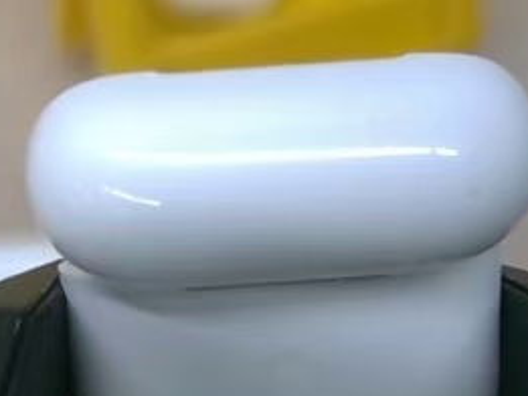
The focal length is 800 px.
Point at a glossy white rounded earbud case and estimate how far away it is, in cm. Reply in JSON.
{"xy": [276, 237], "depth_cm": 7.5}
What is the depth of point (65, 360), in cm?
9.0
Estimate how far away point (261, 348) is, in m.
0.084
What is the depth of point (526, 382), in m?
0.084
